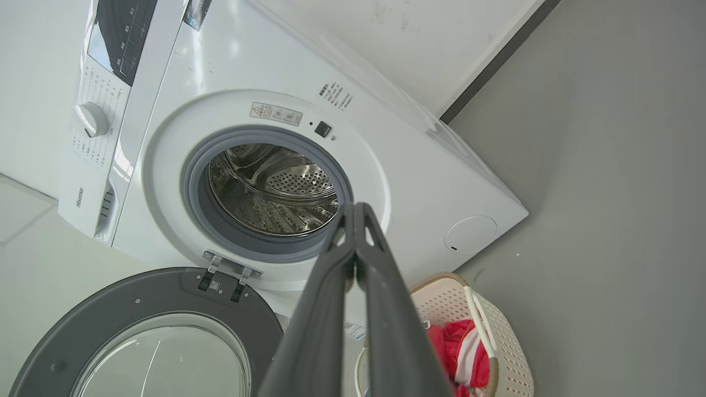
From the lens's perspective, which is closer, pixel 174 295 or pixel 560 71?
pixel 174 295

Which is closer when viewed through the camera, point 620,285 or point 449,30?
point 620,285

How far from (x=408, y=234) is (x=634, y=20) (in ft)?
2.38

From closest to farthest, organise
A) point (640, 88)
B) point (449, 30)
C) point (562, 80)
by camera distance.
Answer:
point (640, 88), point (562, 80), point (449, 30)

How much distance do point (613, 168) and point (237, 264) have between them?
817 mm

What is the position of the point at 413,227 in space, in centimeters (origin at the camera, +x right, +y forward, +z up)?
(13.5, 57.6, -6.7)

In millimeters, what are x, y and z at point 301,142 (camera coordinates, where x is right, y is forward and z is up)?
(-86, 481, 95)

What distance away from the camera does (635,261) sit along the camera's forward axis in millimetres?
408

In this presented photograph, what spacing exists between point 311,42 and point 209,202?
40.3 centimetres

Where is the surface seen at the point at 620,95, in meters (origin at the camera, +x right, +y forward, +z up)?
(0.569, 0.546, 0.213)

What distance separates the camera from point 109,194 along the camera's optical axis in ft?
1.71

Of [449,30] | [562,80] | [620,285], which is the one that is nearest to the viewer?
[620,285]

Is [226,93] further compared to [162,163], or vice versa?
[162,163]

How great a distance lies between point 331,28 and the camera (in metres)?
0.88

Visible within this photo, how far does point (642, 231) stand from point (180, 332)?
839 millimetres

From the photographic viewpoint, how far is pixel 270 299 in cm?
70.4

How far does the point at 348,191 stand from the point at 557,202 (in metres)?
0.44

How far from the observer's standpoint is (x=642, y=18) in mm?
567

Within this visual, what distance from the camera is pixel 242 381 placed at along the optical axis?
0.56 m

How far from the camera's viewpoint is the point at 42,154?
105.3cm

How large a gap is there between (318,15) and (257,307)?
2.845 feet

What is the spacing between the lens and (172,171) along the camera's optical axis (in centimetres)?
50.9

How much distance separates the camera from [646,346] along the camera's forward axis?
0.35 meters
